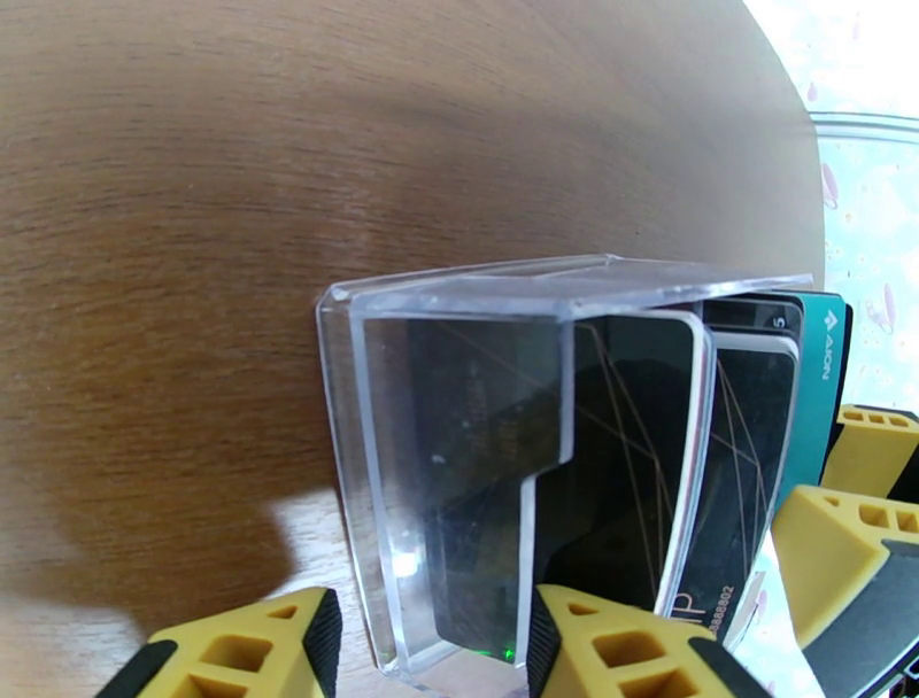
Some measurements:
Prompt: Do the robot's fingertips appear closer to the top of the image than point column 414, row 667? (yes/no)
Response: yes

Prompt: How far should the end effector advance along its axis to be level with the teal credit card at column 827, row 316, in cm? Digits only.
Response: 2.9

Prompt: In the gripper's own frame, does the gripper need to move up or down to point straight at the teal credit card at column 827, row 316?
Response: up

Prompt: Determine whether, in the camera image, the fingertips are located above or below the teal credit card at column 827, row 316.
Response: below

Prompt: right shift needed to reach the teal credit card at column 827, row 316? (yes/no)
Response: yes

